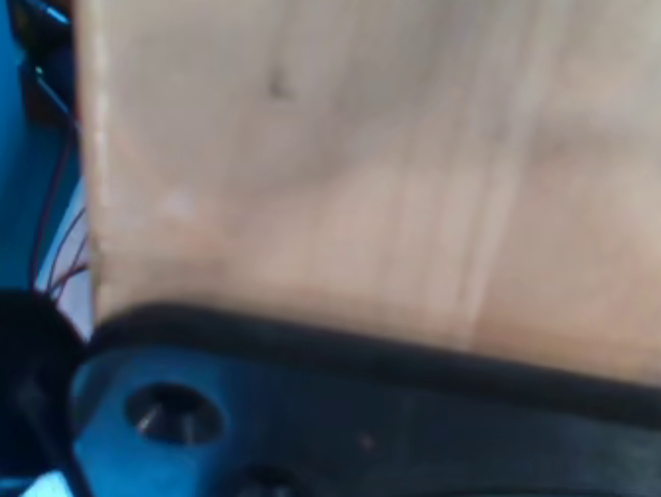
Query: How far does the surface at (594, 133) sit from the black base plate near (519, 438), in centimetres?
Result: about 3.6 cm
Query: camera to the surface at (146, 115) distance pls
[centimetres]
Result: about 10.9 cm
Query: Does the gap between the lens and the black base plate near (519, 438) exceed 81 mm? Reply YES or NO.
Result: YES
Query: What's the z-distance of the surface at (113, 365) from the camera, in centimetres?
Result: about 12.5 cm
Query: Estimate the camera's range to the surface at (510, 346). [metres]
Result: about 0.123 m
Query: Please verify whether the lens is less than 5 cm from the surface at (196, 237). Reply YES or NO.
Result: NO
